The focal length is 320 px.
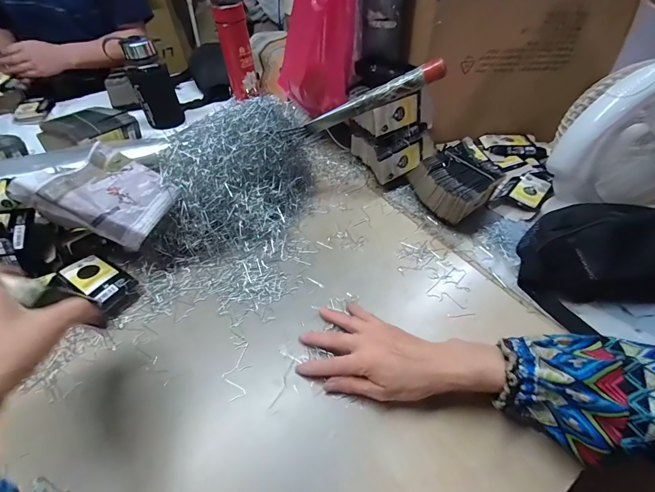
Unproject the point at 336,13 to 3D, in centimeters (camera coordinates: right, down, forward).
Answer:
(1.5, -36.2, 50.2)

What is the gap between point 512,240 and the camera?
50.2 cm

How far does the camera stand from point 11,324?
0.759ft

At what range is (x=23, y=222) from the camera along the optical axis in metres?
0.417

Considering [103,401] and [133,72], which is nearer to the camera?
[103,401]

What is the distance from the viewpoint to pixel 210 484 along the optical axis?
0.977 ft

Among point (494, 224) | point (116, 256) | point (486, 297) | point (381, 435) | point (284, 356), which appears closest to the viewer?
point (381, 435)

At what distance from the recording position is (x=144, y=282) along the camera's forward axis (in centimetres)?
44.4

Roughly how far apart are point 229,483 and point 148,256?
12.65 inches

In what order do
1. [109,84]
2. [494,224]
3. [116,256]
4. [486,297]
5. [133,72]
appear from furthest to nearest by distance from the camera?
1. [109,84]
2. [133,72]
3. [494,224]
4. [116,256]
5. [486,297]

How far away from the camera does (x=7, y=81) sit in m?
0.831

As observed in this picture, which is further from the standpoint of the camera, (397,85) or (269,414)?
(397,85)

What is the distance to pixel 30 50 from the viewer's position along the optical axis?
0.836 meters

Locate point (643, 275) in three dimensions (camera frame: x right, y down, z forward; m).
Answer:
(0.386, 0.036, 0.394)

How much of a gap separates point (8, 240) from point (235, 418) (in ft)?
1.187

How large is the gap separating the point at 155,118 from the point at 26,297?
0.594 meters

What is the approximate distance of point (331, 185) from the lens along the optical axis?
0.604 m

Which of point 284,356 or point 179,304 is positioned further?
point 179,304

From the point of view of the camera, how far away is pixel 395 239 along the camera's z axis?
0.509 metres

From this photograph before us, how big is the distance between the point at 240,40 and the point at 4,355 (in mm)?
700

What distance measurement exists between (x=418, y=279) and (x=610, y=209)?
24.5cm

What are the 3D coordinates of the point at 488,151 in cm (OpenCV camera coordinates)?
(32.0, -18.8, 64.2)

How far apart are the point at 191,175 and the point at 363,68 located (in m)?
0.346
